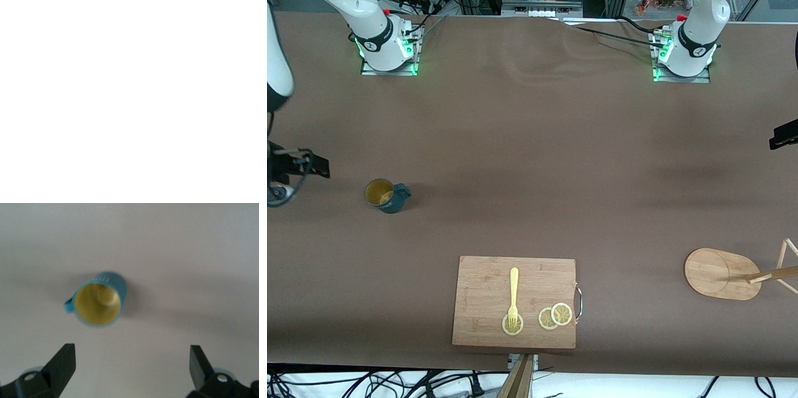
In gripper-forward terms, how far away is the cup near (99, 301) from the tips in m? Leave out the unit.
=> 0.258
sideways move needed to align with the cup near (99, 301) in m?
=> 0.089 to the left
